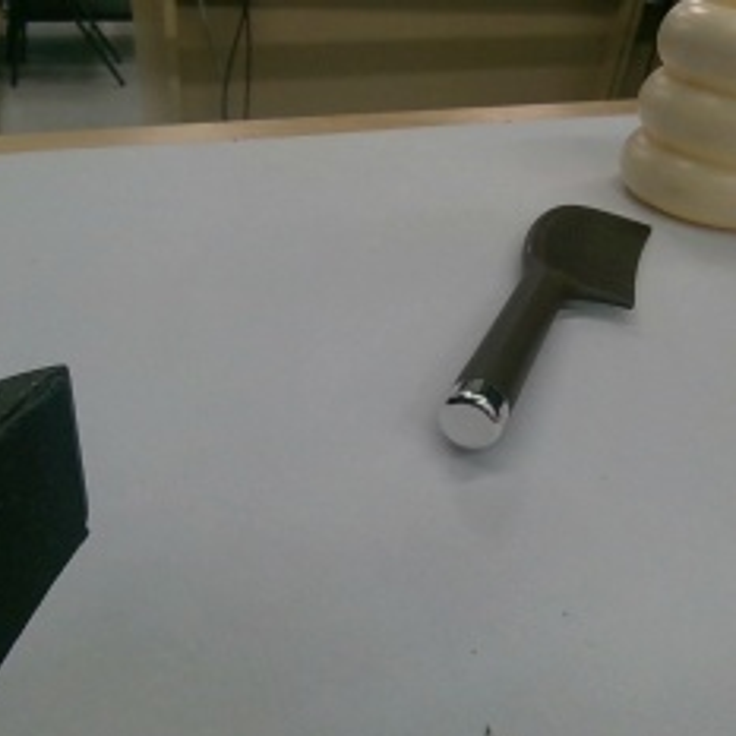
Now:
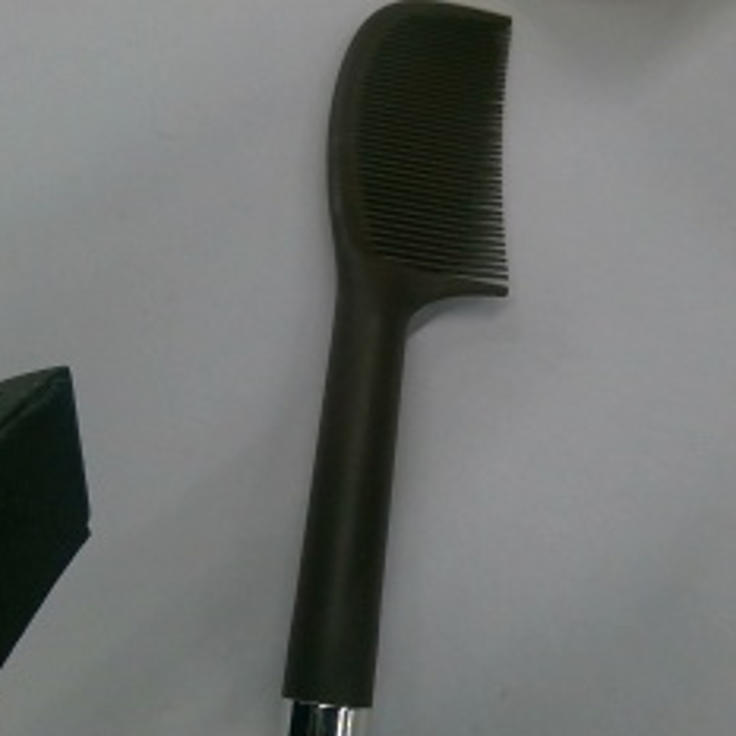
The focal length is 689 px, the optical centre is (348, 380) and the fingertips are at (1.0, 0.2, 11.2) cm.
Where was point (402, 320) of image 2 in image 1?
[557, 302]
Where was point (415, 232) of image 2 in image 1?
[576, 268]
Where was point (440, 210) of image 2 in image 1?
[594, 264]
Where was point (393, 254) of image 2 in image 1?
[561, 269]
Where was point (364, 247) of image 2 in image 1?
[543, 262]
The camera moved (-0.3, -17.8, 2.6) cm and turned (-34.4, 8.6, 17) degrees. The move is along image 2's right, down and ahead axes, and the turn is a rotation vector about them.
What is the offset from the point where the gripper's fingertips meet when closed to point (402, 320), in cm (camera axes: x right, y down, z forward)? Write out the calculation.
In image 1: (557, 302)
Lens distortion: small
Corrected for the turn = (557, 302) rotated by (34.4, -8.6, -17) degrees = (381, -265)
Parallax in y = -265 - 320 = -585 px
Pixels from centre = -265 - 380 = -645 px
Depth = (focal length * move down - pixels from centre * move ahead) / parallax = (689 * (-17.8) - (-645) * 2.6) / (-585) = (-12264.2 - (-1677)) / (-585) = -10587.2 / (-585) = 18.1 cm
Right of the camera = (x - centre x) * depth / focal length = (402 - 348) * 18.1 / 689 = 1.4 cm
Down from the camera = (y - centre y) * depth / focal length = (320 - 380) * 18.1 / 689 = -1.6 cm
From the fingertips = (right, down, depth) - fingertips = (1.4, -1.6, 18.1) - (1.0, 0.2, 11.2) = (0.4, -1.8, 6.9) cm
Is that point where the fingertips would close? no
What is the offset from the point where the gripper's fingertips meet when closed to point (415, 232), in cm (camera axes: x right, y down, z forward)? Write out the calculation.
In image 1: (576, 268)
Lens distortion: small
Corrected for the turn = (576, 268) rotated by (34.4, -8.6, -17) degrees = (396, -333)
Parallax in y = -333 - 232 = -565 px
Pixels from centre = -333 - 380 = -713 px
Depth = (focal length * move down - pixels from centre * move ahead) / parallax = (689 * (-17.8) - (-713) * 2.6) / (-565) = (-12264.2 - (-1853.8)) / (-565) = -10410.4 / (-565) = 18.4 cm
Right of the camera = (x - centre x) * depth / focal length = (415 - 348) * 18.4 / 689 = 1.8 cm
Down from the camera = (y - centre y) * depth / focal length = (232 - 380) * 18.4 / 689 = -4.0 cm
From the fingertips = (right, down, depth) - fingertips = (1.8, -4.0, 18.4) - (1.0, 0.2, 11.2) = (0.8, -4.2, 7.2) cm
Is that point where the fingertips would close? no
